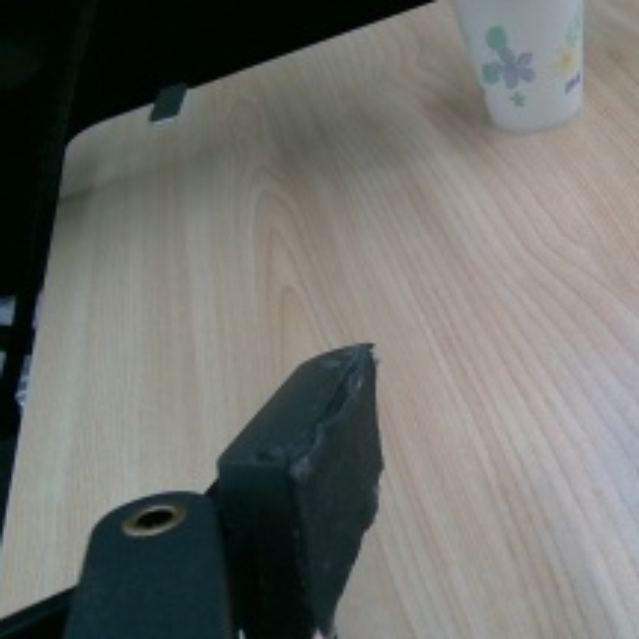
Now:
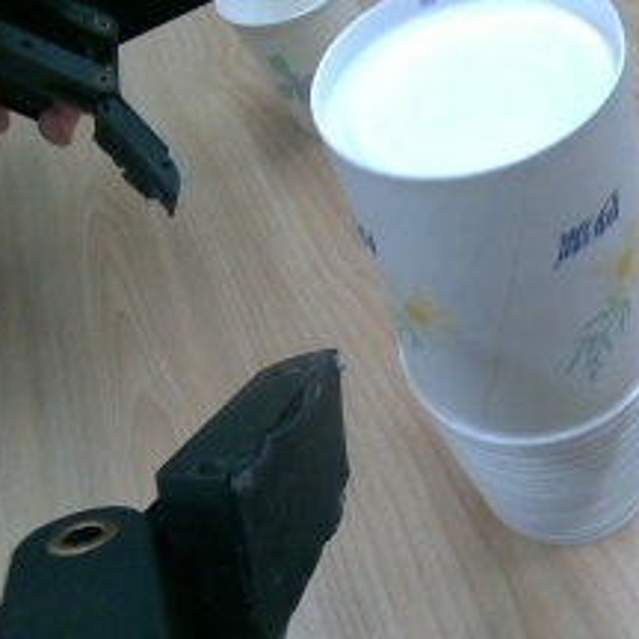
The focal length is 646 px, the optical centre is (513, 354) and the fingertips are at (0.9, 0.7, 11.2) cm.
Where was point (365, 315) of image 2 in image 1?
[579, 305]
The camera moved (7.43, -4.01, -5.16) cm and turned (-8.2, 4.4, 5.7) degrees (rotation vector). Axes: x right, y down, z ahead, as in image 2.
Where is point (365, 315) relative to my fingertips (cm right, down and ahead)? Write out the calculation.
Same point in image 1: (579, 305)
Lens distortion: small
Corrected for the turn = (579, 305) rotated by (8.2, -4.4, -5.7) degrees = (520, 207)
Parallax in x = 520 - 365 = 155 px
Pixels from centre = 520 - 513 = 7 px
Depth = (focal length * move right - pixels from centre * move ahead) / parallax = (646 * 7.43 - 7 * (-5.16)) / 155 = (4799.78 - (-36.12)) / 155 = 4835.9 / 155 = 31.2 cm
Right of the camera = (x - centre x) * depth / focal length = (365 - 513) * 31.2 / 646 = -7.1 cm
Down from the camera = (y - centre y) * depth / focal length = (315 - 354) * 31.2 / 646 = -1.9 cm
From the fingertips = (right, down, depth) - fingertips = (-7.1, -1.9, 31.2) - (0.9, 0.7, 11.2) = (-8.0, -2.6, 20.0) cm
Would closing now pinch that exact spot? no
